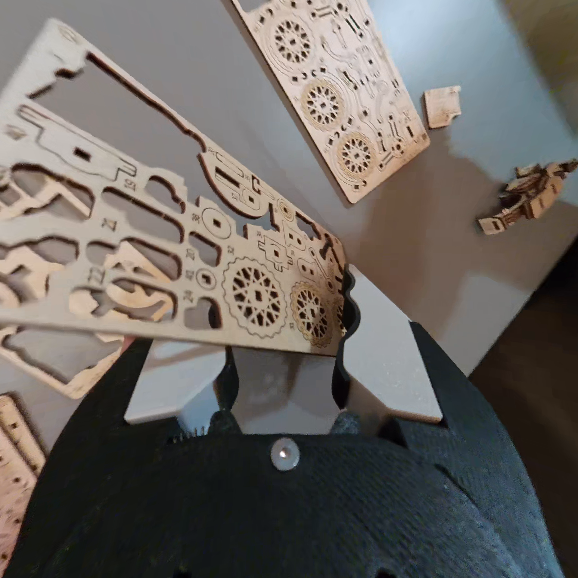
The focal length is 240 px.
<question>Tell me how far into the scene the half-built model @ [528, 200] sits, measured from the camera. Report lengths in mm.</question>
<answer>Roughly 191 mm.</answer>
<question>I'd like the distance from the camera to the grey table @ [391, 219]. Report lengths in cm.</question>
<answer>Estimated at 20.1 cm.</answer>
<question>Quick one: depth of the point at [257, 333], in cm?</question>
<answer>Maybe 8.6 cm.</answer>
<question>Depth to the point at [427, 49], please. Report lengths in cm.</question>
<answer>Roughly 19.3 cm from the viewpoint.</answer>
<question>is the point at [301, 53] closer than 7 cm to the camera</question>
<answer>nope</answer>
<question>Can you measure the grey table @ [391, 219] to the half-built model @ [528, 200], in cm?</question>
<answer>Around 10.5 cm, point to point.</answer>
